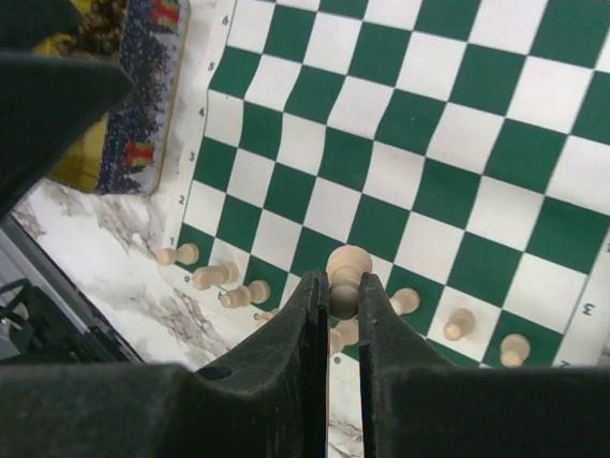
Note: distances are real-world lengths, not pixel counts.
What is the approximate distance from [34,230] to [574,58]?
516 mm

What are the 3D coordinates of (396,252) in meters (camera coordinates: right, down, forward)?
(0.061, 0.016, 0.303)

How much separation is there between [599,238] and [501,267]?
56mm

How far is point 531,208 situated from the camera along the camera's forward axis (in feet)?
0.837

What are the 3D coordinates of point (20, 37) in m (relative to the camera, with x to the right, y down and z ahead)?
(-0.134, -0.091, 0.236)

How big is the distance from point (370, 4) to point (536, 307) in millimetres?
219

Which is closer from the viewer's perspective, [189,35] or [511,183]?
[511,183]

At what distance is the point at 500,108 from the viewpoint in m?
0.262

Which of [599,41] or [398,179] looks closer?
[599,41]

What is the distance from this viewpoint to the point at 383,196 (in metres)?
0.305

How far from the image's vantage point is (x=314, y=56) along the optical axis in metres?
0.327

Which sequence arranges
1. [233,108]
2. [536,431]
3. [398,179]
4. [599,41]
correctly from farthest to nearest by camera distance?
[233,108] > [398,179] > [599,41] > [536,431]

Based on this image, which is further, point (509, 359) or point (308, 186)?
point (308, 186)

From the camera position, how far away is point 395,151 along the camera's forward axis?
295mm

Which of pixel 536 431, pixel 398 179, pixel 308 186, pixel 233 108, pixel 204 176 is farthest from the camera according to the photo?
pixel 204 176

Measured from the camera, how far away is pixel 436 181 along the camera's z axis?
0.284 m

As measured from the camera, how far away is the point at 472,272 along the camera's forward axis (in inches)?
10.91

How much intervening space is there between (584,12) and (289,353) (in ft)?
0.852

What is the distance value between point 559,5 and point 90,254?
0.439 metres

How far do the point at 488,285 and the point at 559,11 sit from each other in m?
0.163

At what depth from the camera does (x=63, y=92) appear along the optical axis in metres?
0.167

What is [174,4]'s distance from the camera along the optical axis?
1.226 ft

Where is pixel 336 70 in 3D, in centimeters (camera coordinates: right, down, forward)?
(2.2, -10.9, 31.9)
